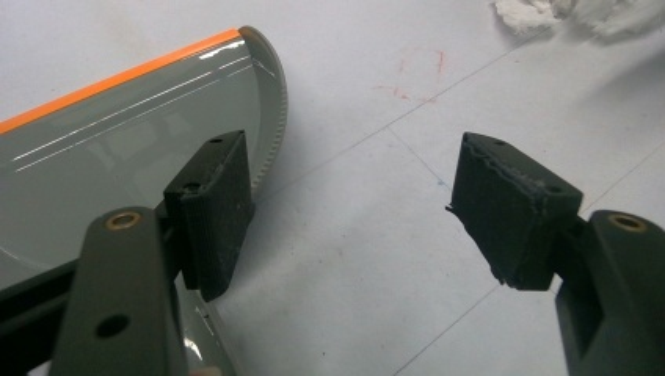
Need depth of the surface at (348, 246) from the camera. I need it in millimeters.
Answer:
Approximately 153 millimeters.
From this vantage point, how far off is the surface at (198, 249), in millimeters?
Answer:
Approximately 79 millimeters.
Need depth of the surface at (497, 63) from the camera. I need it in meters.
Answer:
Approximately 0.203 meters.
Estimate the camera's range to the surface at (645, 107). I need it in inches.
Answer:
Approximately 7.2 inches.
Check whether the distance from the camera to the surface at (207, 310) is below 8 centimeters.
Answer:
No.
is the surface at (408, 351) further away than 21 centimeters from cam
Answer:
No.
